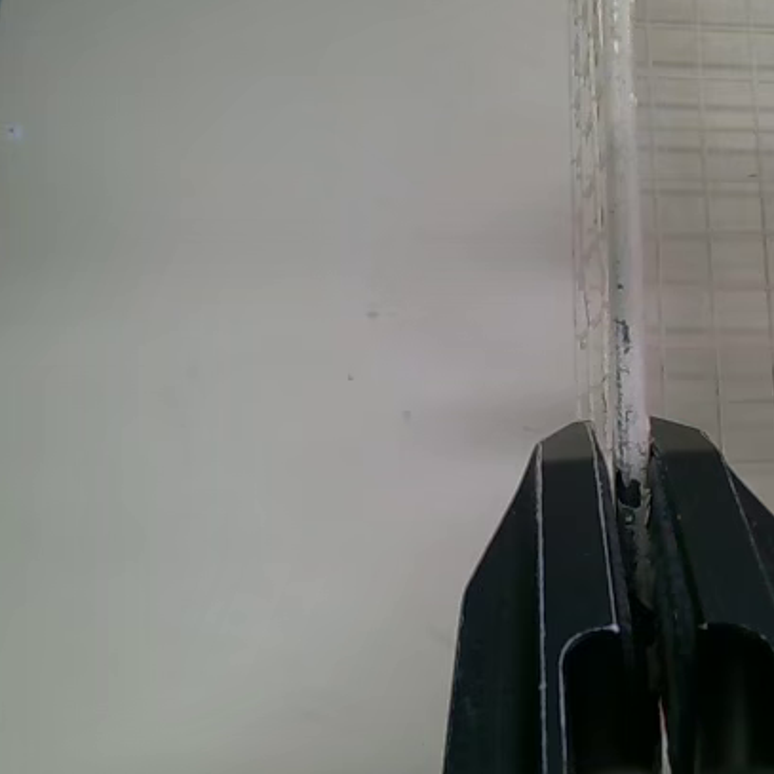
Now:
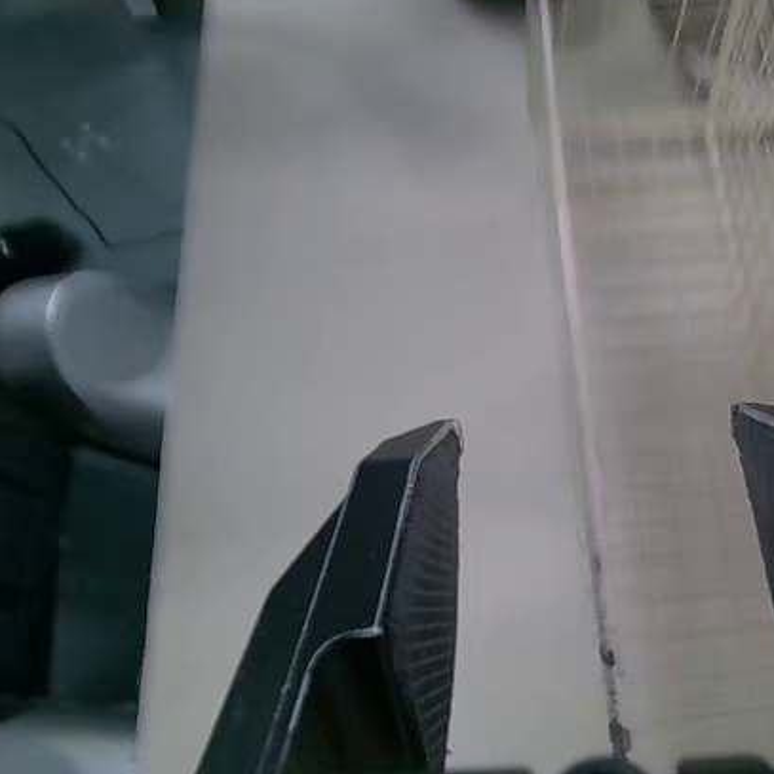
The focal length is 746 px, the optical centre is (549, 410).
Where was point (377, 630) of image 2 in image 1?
on the gripper
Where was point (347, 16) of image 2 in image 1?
out of view
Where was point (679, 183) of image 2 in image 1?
out of view
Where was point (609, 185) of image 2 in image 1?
out of view
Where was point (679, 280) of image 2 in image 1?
out of view
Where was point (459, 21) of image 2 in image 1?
out of view
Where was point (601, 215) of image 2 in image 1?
out of view
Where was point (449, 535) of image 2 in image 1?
on the gripper
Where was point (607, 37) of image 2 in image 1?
out of view
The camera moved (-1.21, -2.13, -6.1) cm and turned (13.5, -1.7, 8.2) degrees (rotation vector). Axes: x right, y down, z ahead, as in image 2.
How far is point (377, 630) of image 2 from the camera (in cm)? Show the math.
Match in image 1: it moves with the camera, so can't triangulate
Estimated depth ≈ 6.2 cm
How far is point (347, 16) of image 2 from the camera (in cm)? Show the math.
Match in image 1: out of view, so can't triangulate
Estimated depth ≈ 33.6 cm
